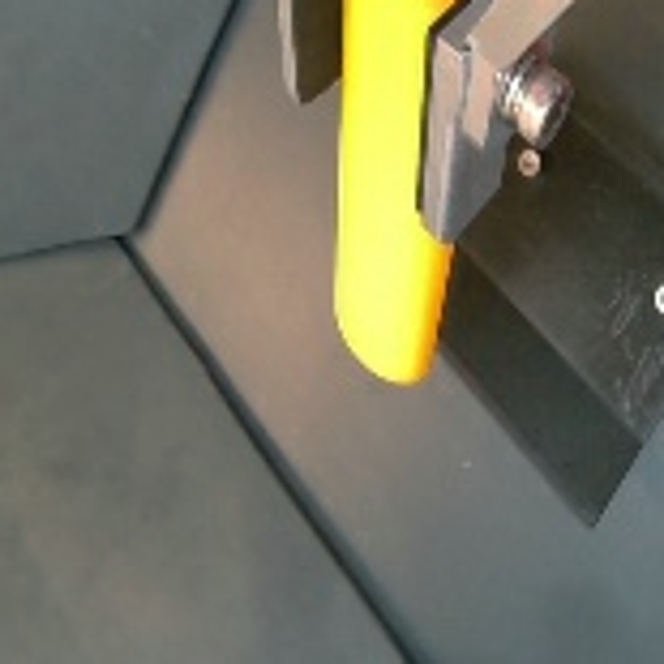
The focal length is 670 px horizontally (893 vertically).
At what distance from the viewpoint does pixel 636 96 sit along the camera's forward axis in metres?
0.289

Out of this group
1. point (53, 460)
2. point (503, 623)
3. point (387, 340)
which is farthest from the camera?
point (53, 460)

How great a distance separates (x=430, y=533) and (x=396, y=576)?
2.9 cm

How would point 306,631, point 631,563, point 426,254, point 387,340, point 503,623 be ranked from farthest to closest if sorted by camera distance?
point 306,631
point 503,623
point 631,563
point 387,340
point 426,254

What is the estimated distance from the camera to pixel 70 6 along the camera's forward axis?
383 millimetres

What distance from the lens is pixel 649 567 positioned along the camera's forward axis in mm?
304

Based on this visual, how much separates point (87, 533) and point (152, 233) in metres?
0.147

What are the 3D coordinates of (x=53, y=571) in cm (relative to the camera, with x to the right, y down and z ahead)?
(-15.1, 9.7, 37.7)

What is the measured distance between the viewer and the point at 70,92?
15.89 inches

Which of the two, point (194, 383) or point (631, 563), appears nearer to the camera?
point (631, 563)

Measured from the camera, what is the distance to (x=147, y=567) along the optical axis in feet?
1.240

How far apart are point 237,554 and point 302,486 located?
0.046 m

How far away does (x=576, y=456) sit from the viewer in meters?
0.290

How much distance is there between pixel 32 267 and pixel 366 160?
36.3 centimetres

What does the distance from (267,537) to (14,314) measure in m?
0.199

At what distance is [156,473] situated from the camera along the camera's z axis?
0.397m

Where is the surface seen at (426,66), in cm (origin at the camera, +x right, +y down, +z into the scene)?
(1.7, -3.7, 12.0)

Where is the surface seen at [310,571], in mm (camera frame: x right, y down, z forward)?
(-11, 98, 378)

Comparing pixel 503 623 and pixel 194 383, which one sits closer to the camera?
pixel 503 623

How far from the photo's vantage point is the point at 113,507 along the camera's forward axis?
1.280 feet

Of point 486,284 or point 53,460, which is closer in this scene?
point 486,284

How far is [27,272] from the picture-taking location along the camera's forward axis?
17.60 inches

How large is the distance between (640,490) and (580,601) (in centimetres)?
5.1
